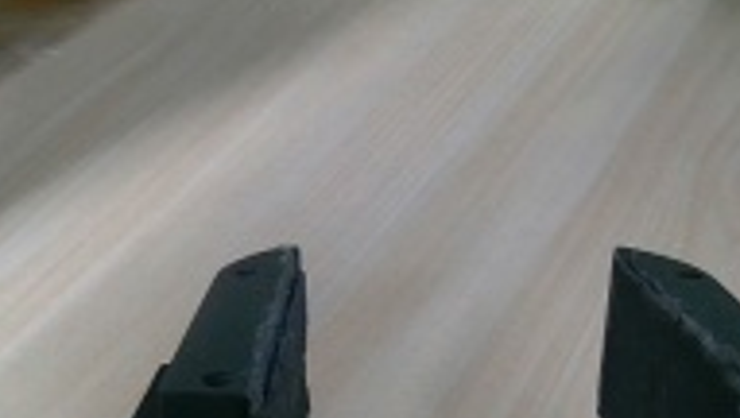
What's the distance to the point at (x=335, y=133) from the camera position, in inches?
It's roughly 9 inches from the lens.
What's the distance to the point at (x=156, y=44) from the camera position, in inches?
It's roughly 9 inches from the lens.
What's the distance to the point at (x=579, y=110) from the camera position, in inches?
It's roughly 9 inches from the lens.
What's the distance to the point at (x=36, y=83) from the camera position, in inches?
It's roughly 9 inches from the lens.
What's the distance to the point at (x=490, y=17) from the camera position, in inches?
It's roughly 10 inches from the lens.
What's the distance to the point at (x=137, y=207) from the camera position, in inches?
It's roughly 8 inches from the lens.
